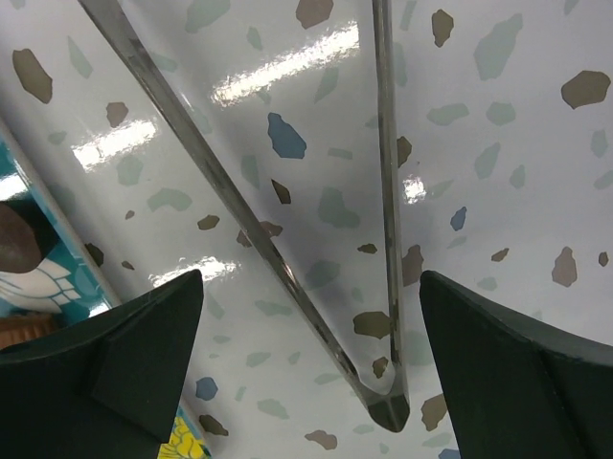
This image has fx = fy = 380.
please estimate depth for the spot at pixel column 393, row 14
[mm] Just the number.
=> 142
The spot at pixel column 352, row 287 is how far from the camera in mm? Just the number.
=> 181
Which is farther from the spot the photo was taken from, the spot at pixel column 559, row 277 or the spot at pixel column 138, row 117?
=> spot at pixel column 559, row 277
How far from the camera would you say the spot at pixel column 77, row 219 is in mm? Just the number.
=> 169
Can you measure the spot at pixel column 352, row 287 to the spot at pixel column 559, row 277 in mm? Just the number.
=> 100
Depth reading at the spot at pixel column 257, row 342 in mm? Just the number.
=> 192
What's the depth to the spot at pixel column 498, row 88 in mm? Just the number.
=> 151
